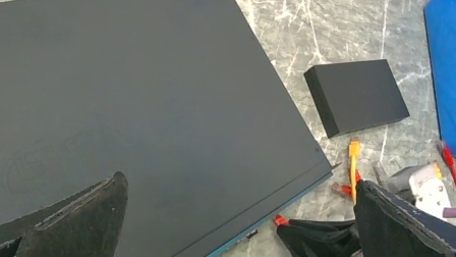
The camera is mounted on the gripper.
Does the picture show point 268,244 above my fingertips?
No

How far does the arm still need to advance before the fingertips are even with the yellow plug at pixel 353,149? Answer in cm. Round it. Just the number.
26

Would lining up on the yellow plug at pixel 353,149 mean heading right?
Yes

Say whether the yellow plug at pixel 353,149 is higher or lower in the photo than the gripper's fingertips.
Higher

